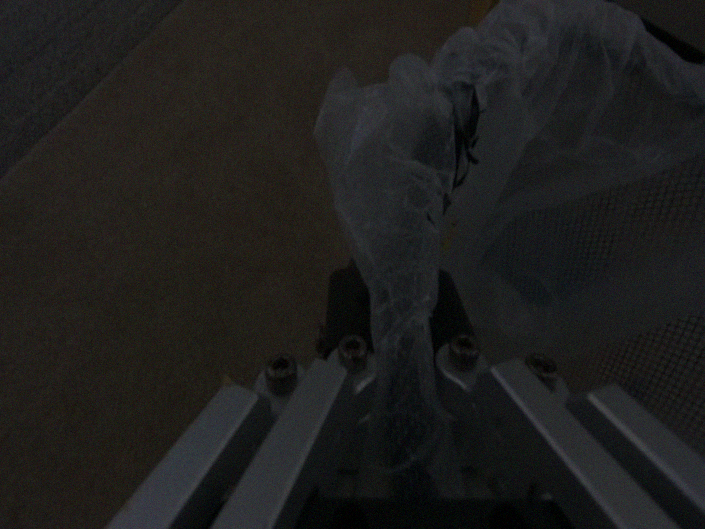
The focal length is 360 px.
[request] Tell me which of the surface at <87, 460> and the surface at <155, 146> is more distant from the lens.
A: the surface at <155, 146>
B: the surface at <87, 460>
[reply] A
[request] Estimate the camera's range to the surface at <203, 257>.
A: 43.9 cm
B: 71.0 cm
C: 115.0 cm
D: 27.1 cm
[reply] A
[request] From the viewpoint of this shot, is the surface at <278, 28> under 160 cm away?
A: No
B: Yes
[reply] B
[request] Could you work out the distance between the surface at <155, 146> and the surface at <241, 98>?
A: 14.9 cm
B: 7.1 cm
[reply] A
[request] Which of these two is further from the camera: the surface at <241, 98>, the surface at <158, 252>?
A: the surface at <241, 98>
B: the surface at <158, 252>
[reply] A
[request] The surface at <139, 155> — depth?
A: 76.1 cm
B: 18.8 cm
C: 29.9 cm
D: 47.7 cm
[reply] D
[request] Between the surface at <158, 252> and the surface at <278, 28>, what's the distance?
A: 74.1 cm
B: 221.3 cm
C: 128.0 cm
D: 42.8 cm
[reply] D
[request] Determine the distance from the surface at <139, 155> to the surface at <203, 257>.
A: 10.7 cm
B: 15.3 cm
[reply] B
